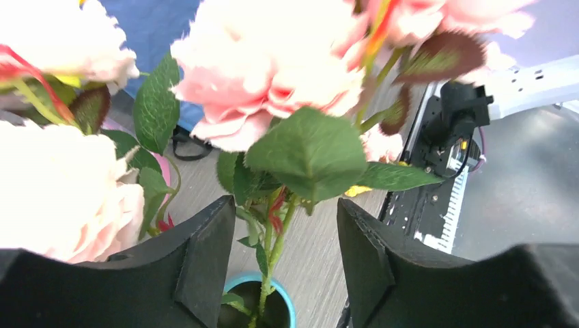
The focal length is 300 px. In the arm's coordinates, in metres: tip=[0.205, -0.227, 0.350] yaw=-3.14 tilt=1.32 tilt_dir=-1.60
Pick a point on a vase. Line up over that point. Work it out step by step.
Vase: pixel (244, 285)
Spot straight below the gripper: (283, 201)
Gap right in the image ≈ -0.020 m
Gap up in the image ≈ -0.032 m
Image right, in the arm's axes = (cos(yaw), sin(yaw)) = (cos(-3.14), sin(-3.14)) = (-1.000, -0.002)
Image up, in the arm's axes = (-sin(yaw), cos(yaw)) = (0.002, -1.000)
Move = gap right × image right + gap up × image up = -0.020 × (-1.000, -0.002) + (-0.032) × (0.002, -1.000) = (0.020, 0.032) m
New position = tip + move = (0.205, -0.227) + (0.020, 0.032) = (0.225, -0.195) m
Distance to move = √(0.020² + 0.032²) = 0.038 m
Lined up to begin with (within 0.02 m)? 0.038 ≥ 0.02, so no
